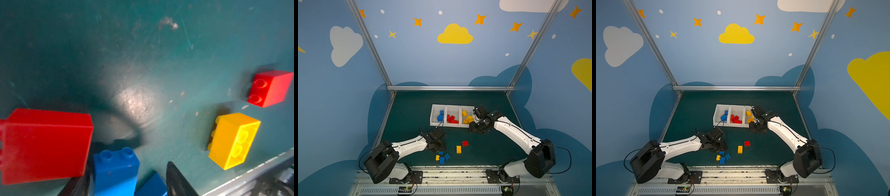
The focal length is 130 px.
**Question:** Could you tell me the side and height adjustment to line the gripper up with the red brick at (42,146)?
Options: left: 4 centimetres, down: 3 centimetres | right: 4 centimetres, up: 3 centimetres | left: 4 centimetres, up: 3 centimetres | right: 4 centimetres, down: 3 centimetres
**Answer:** left: 4 centimetres, up: 3 centimetres

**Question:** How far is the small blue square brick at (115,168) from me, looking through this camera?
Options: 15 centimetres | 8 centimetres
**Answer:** 8 centimetres

